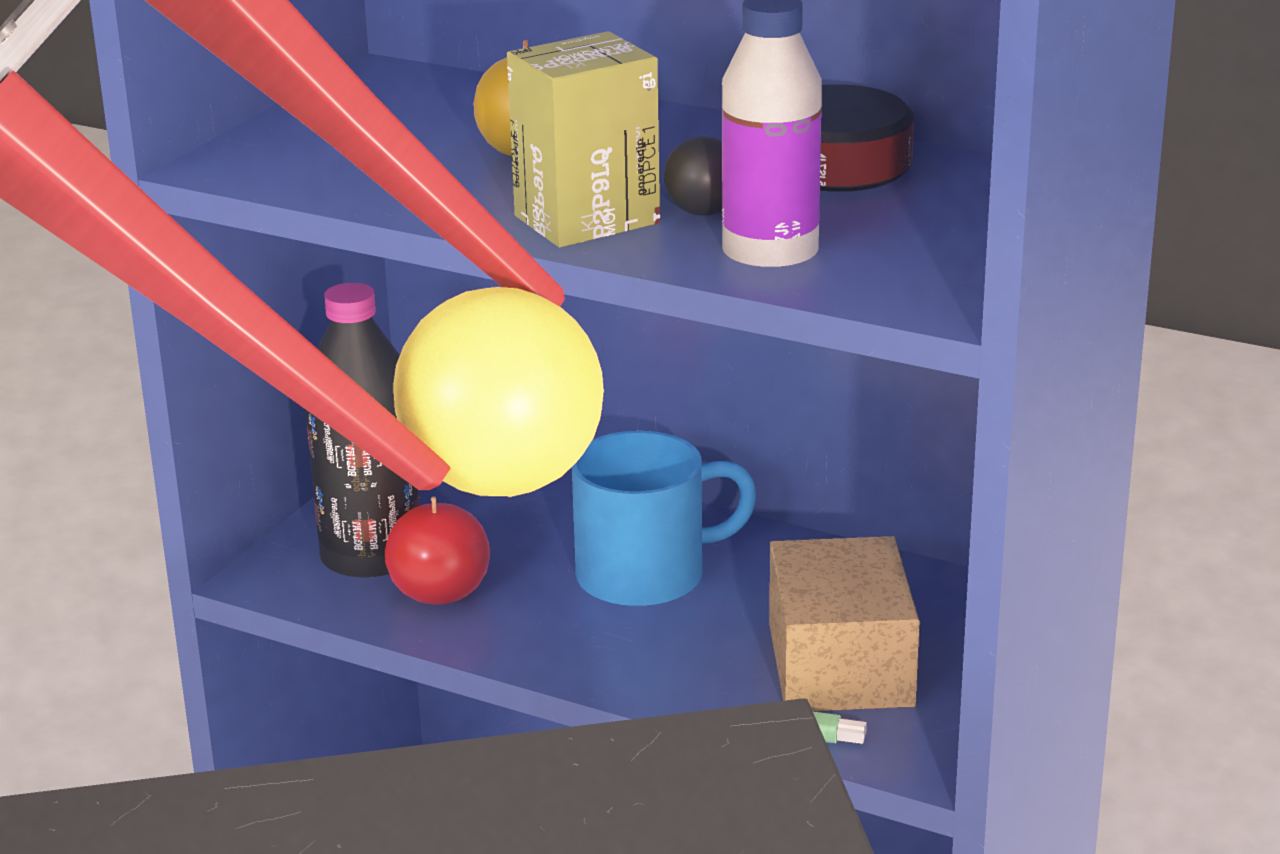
[INFO] the ball near 500,390 depth (from camera): 0.452 metres.
[INFO] range offset point 400,491 behind point 51,136: 1.023 metres.
[INFO] more remote of point 227,31 and point 605,201: Point 605,201.
[INFO] far object point 315,76 vs point 911,531: Point 911,531.
[INFO] lens-to-point 503,500 distance: 1.547 metres.
